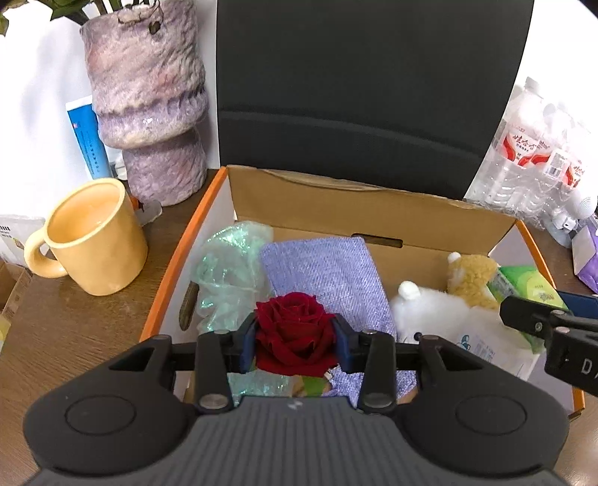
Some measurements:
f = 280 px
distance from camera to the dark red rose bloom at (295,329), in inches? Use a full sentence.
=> From the lens, the dark red rose bloom at (295,329) is about 5.1 in away.
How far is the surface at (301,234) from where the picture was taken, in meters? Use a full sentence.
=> Measured from the camera, the surface at (301,234) is 0.298 m away.
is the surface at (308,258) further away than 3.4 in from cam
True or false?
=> true
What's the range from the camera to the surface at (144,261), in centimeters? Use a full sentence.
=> The range from the camera to the surface at (144,261) is 26.0 cm.
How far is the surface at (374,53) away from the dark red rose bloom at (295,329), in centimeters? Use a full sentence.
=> Measured in 3D, the distance from the surface at (374,53) to the dark red rose bloom at (295,329) is 20.2 cm.
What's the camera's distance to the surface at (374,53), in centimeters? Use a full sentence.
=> The distance from the camera to the surface at (374,53) is 16.9 cm.
